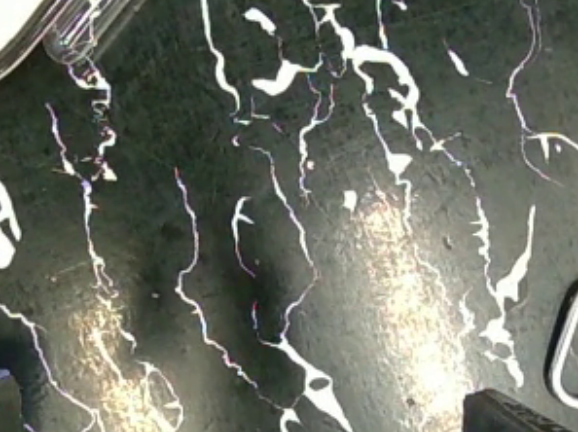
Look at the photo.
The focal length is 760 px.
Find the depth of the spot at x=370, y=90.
Approximately 269 mm
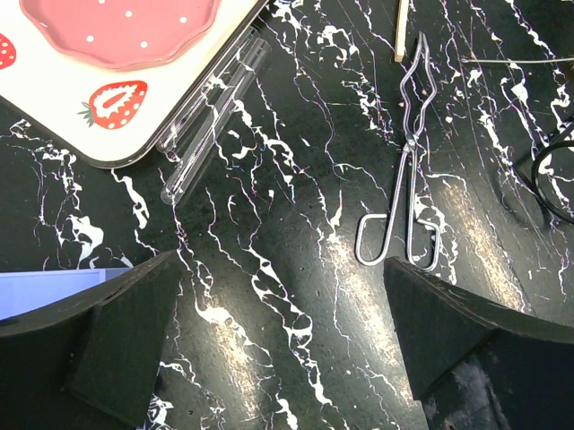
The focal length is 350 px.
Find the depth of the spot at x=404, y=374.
Approximately 311 mm
